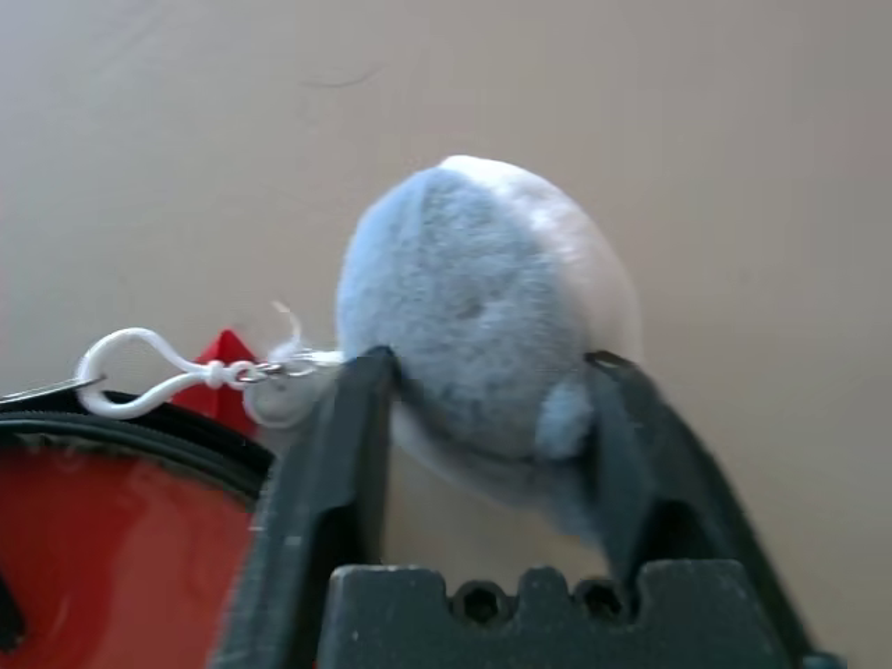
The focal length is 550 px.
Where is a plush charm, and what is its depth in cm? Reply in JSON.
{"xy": [481, 272], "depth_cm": 11.4}
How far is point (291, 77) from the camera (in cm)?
23.4
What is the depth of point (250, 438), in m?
0.169
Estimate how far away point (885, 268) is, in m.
0.214
